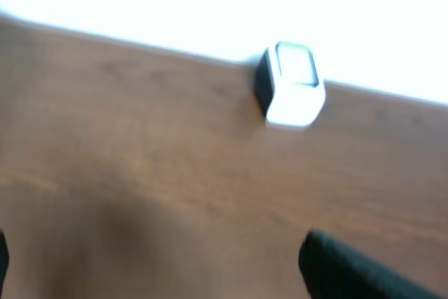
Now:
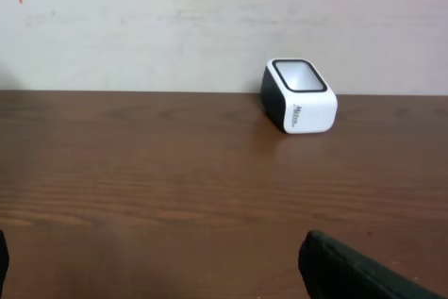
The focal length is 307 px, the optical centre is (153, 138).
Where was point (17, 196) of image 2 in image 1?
[0, 151]
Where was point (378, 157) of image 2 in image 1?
[344, 160]
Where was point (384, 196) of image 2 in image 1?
[334, 202]
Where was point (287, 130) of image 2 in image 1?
[269, 119]
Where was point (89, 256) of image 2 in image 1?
[62, 224]
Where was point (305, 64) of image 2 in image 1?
[305, 51]
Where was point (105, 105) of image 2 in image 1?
[97, 53]
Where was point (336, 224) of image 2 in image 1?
[284, 224]
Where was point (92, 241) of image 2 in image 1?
[67, 210]
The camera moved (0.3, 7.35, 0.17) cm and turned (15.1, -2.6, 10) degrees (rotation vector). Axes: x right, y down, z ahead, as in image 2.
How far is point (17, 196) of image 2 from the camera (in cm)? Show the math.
In image 1: (0, 151)
Lens distortion: small
Without the rotation = (0, 151) rotated by (-15.1, 2.6, -10) degrees = (21, 260)
Shift in y = 260 - 196 = 64 px
Pixels from centre = 260 - 138 = 122 px
Depth = (focal length * move down - pixels from centre * move ahead) / shift = (307 * 7.35 - 122 * 0.17) / 64 = (2256.45 - 20.74) / 64 = 2235.71 / 64 = 34.9 cm
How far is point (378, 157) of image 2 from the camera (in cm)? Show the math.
In image 1: (344, 160)
Lens distortion: small
Without the rotation = (344, 160) rotated by (-15.1, 2.6, -10) degrees = (381, 208)
Shift in y = 208 - 157 = 51 px
Pixels from centre = 208 - 138 = 70 px
Depth = (focal length * move down - pixels from centre * move ahead) / shift = (307 * 7.35 - 70 * 0.17) / 51 = (2256.45 - 11.9) / 51 = 2244.55 / 51 = 44.0 cm
